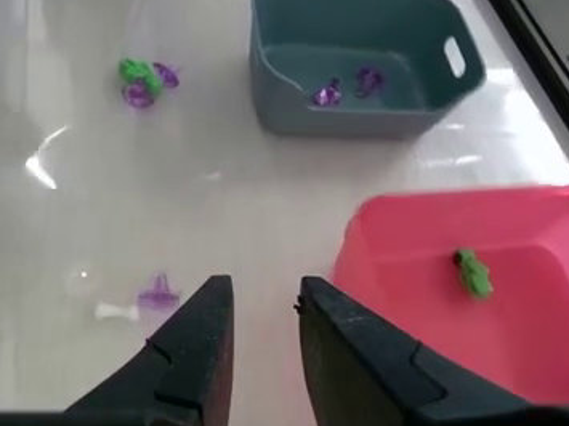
Q1. Give the depth of pixel (x=324, y=47) relative to the camera.
A: 1.643 metres
B: 0.210 metres
C: 0.417 metres
D: 0.828 metres
A1. C: 0.417 metres

Q2. need distance the blue-grey bin @ (x=361, y=52) to pixel (x=473, y=90)
A: 0.228 metres
B: 0.107 metres
C: 0.156 metres
A2. B: 0.107 metres

Q3. Depth to the blue-grey bin @ (x=361, y=52), please.
A: 0.196 metres
B: 0.426 metres
A3. B: 0.426 metres

Q4. Camera-to-pixel (x=167, y=128) range?
A: 0.161 metres
B: 0.775 metres
C: 0.353 metres
D: 0.073 metres
A4. C: 0.353 metres

